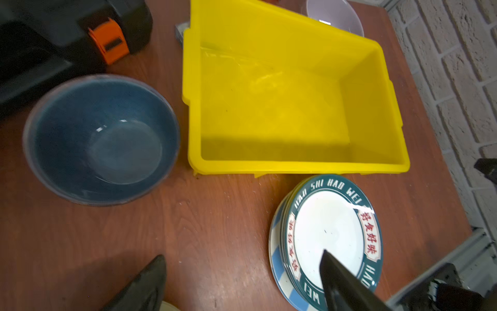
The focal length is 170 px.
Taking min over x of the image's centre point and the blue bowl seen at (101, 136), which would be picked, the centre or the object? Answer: the object
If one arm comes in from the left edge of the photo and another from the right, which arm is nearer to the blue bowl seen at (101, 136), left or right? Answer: left
